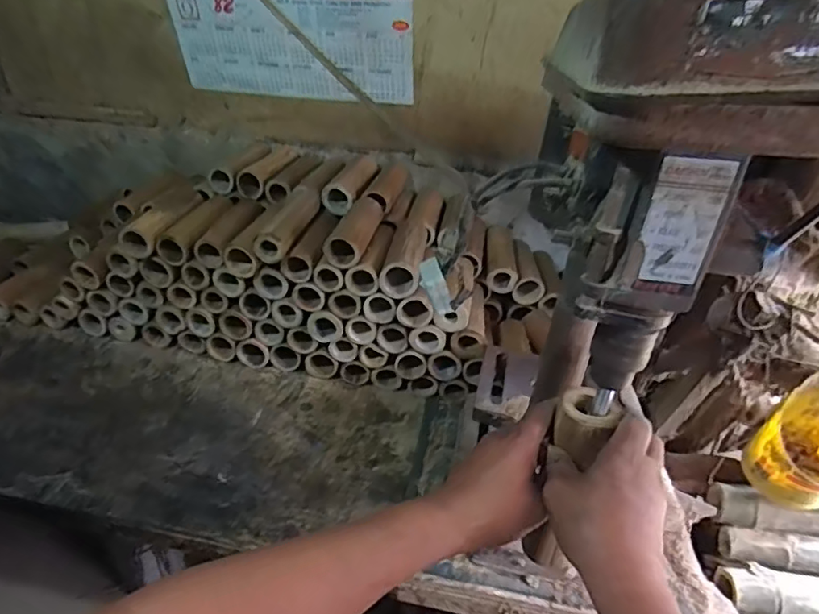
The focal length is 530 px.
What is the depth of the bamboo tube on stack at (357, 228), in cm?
85.0
